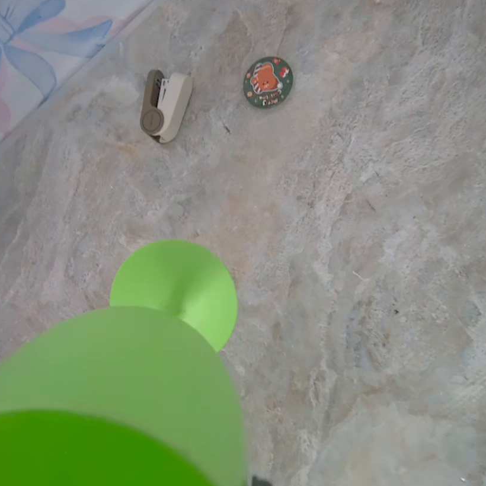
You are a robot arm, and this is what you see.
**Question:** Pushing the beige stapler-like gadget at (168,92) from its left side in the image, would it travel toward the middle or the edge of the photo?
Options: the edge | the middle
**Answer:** the middle

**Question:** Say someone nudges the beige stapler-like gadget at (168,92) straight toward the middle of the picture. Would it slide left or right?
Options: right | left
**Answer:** right

